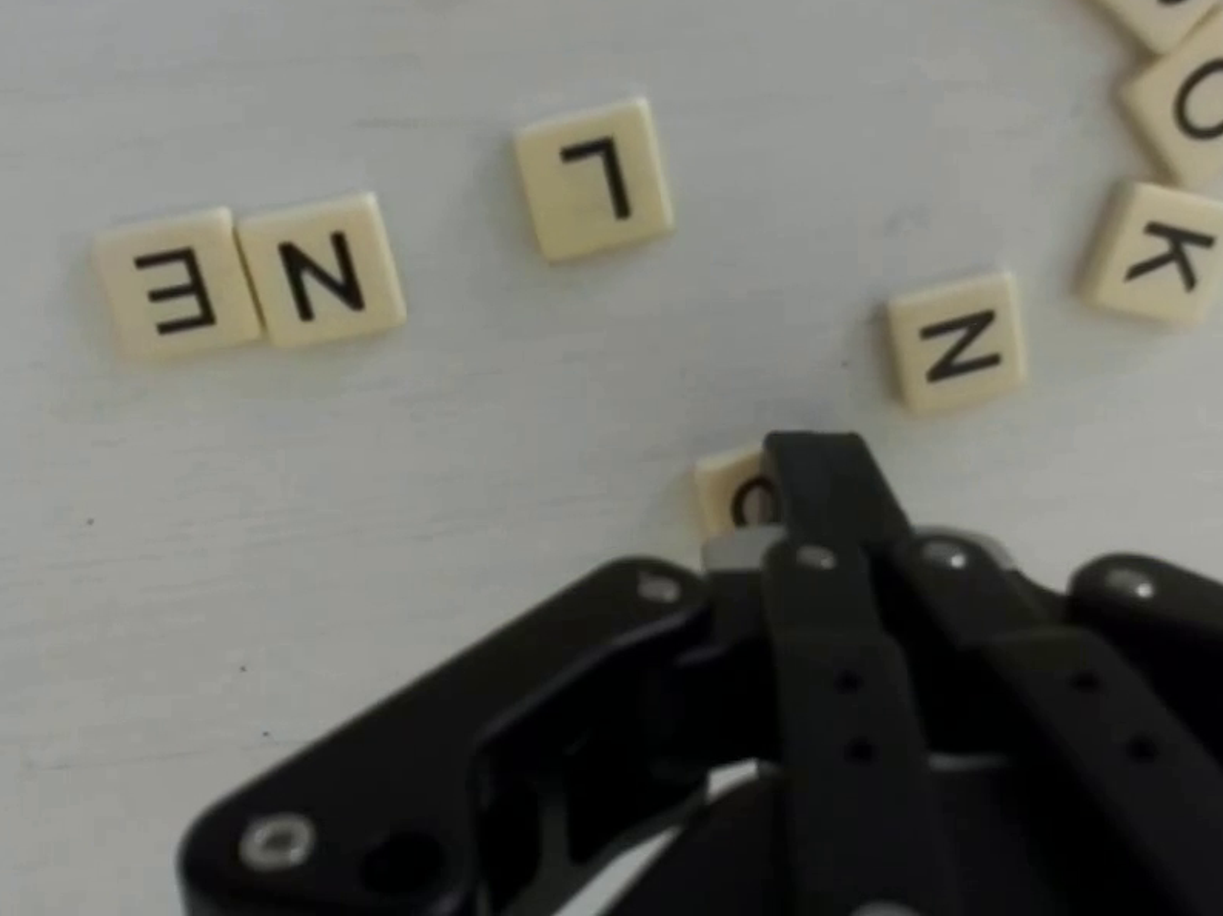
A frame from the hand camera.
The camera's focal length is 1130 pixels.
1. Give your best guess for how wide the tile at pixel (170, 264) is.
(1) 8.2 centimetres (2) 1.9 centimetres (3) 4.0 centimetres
2
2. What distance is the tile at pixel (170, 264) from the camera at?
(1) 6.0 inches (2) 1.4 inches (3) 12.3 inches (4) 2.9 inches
1
